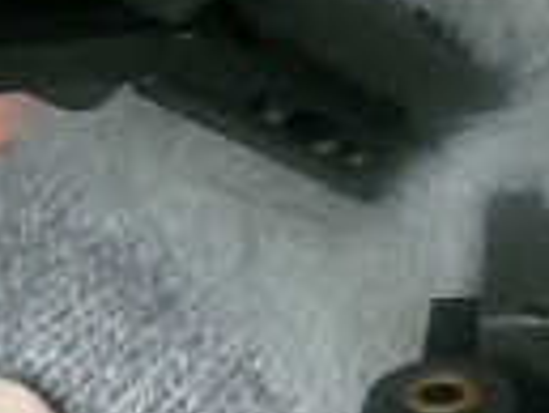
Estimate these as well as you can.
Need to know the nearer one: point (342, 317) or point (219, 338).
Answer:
Point (342, 317)
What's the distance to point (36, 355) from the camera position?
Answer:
6.5 in
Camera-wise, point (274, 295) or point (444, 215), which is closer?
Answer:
Point (444, 215)
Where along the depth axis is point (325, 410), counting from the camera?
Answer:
5.3 in
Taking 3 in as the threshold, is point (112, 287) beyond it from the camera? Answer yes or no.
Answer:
Yes
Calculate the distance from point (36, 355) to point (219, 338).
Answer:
1.2 in
